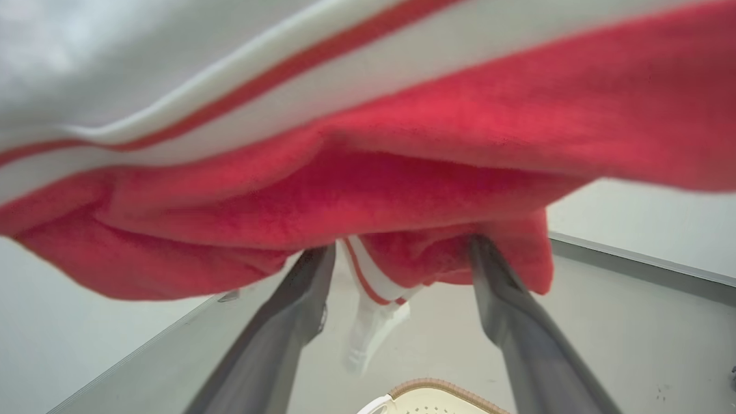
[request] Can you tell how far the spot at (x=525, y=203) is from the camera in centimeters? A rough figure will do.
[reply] 7
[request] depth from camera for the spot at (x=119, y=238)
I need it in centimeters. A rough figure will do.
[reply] 8
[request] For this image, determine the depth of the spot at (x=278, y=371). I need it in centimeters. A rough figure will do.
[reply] 7
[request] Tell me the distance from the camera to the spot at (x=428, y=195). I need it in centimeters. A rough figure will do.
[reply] 7
